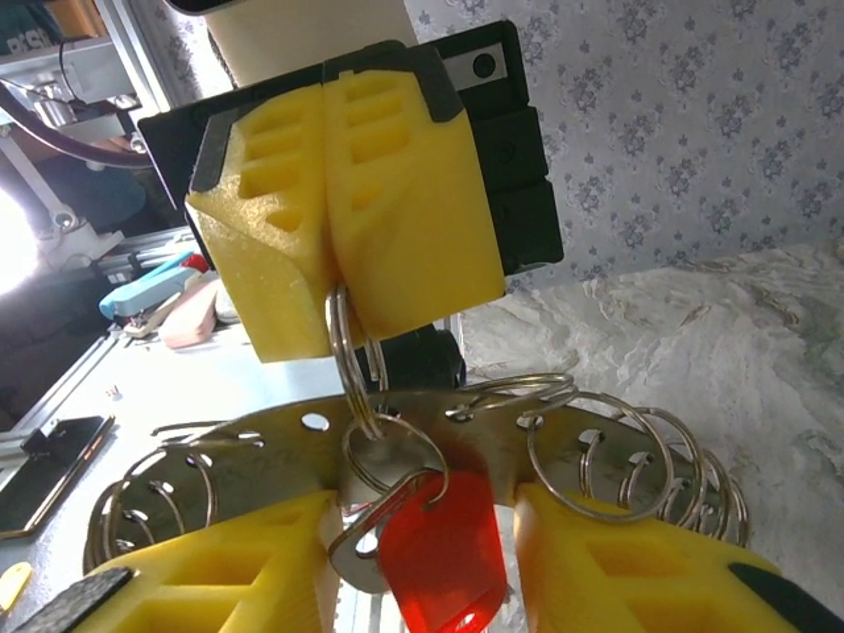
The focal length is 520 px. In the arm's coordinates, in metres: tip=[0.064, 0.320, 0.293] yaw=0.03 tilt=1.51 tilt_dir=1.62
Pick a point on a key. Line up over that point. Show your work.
Key: pixel (442, 534)
Where the gripper would land: (429, 512)
Offset right in the image ~ 0.002 m
Offset up in the image ~ -0.005 m
Image right, in the arm's axes = (cos(yaw), sin(yaw)) = (cos(0.03), sin(0.03)) = (1.000, 0.030)
Image up, in the arm's axes = (-sin(yaw), cos(yaw)) = (-0.030, 1.000)
Move = offset right * image right + offset up * image up = 0.002 * (1.000, 0.030) + (-0.005) * (-0.030, 1.000) = (0.002, -0.005) m
Target = tip + move = (0.064, 0.320) + (0.002, -0.005) = (0.066, 0.315) m
Length of the move = sqrt(0.002**2 + (-0.005)**2) = 0.005 m
Lined up to begin with (within 0.02 m)? 0.005 < 0.02, so yes
